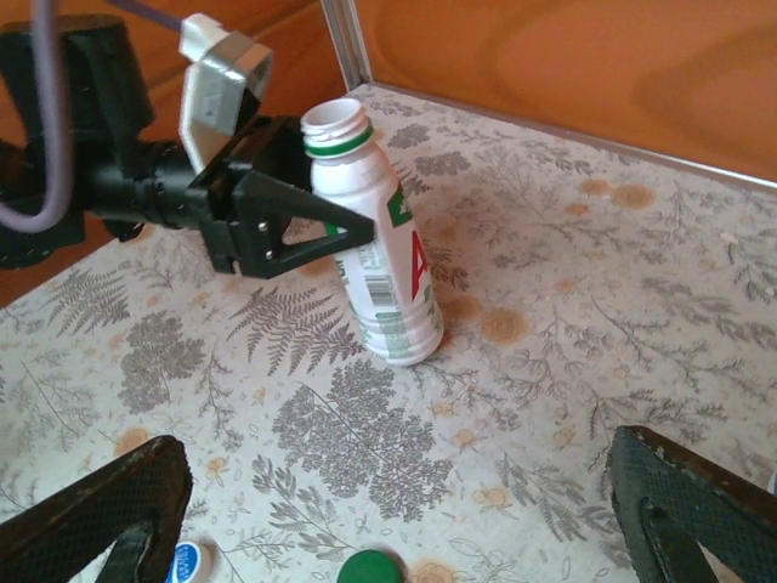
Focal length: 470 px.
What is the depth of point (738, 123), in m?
0.458
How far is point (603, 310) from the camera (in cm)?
38.6
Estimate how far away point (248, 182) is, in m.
0.259
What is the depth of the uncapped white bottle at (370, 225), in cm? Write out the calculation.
Physical size ~ 19.9 cm
Edges: (331, 100), (414, 363)
Apparent size = sqrt((414 - 331)**2 + (363 - 100)**2) = 276 px
Depth = focal length * physical size / apparent size = 470 * 19.9 / 276 = 33.9 cm
